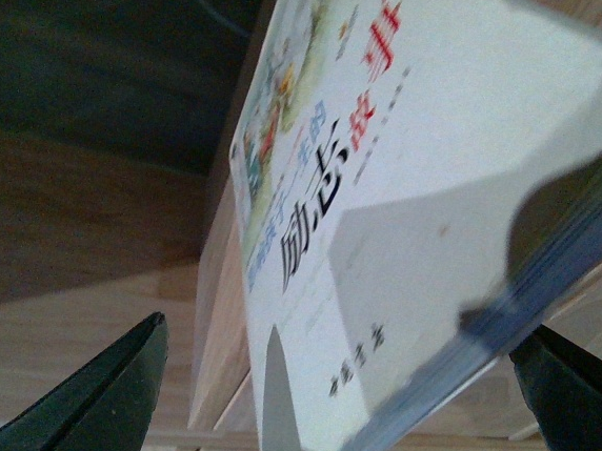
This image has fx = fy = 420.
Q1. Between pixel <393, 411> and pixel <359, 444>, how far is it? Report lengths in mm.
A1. 12 millimetres

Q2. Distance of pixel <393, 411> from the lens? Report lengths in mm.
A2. 74 millimetres

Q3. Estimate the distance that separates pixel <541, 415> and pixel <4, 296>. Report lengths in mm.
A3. 361 millimetres

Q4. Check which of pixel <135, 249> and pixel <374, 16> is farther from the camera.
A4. Pixel <135, 249>

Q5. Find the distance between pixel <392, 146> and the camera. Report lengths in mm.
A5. 88 millimetres

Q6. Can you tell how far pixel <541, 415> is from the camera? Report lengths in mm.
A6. 89 millimetres

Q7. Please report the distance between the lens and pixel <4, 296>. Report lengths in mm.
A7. 317 millimetres

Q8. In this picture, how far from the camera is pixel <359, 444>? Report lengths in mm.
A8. 81 millimetres

